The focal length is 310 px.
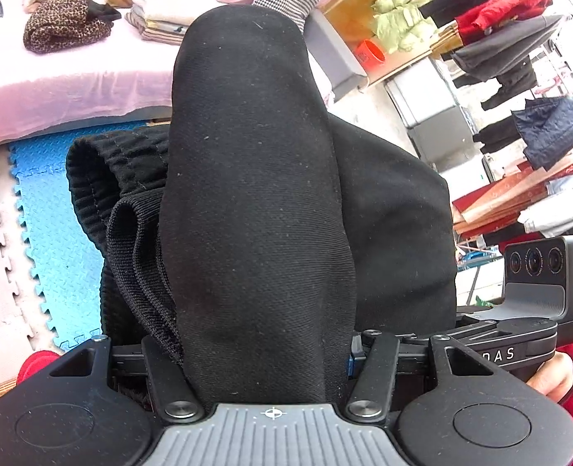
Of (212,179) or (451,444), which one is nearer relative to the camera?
(451,444)

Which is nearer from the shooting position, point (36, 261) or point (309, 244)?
point (309, 244)

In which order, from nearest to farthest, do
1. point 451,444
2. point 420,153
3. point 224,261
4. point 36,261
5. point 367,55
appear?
1. point 451,444
2. point 224,261
3. point 36,261
4. point 367,55
5. point 420,153

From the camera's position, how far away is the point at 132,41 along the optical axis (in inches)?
34.49

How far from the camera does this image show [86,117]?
897 millimetres

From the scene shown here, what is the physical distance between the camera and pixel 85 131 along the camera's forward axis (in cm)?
102.2

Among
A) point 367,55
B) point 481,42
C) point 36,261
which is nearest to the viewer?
point 36,261

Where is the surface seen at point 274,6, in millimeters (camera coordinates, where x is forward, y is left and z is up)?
(1467, 56, 1338)

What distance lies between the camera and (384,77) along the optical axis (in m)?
3.259

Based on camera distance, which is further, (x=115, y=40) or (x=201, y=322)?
(x=115, y=40)

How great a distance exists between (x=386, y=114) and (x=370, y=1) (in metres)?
1.617

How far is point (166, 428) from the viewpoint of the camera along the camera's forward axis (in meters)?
0.052

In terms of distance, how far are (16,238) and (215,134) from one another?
112.3 centimetres

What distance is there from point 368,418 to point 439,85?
4.540 m

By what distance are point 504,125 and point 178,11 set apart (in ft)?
7.455

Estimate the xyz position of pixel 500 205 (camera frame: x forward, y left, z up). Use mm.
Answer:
(1828, -1537, 218)

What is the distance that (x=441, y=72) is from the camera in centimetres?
324.5

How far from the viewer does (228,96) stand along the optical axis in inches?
3.13

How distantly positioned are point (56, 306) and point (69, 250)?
205 millimetres

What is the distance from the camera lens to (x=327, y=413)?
5.9 centimetres

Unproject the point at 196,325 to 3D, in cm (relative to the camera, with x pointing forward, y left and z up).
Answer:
(7.3, 2.3, -2.3)

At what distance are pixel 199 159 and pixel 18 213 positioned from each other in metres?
1.151

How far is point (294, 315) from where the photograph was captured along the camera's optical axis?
72mm
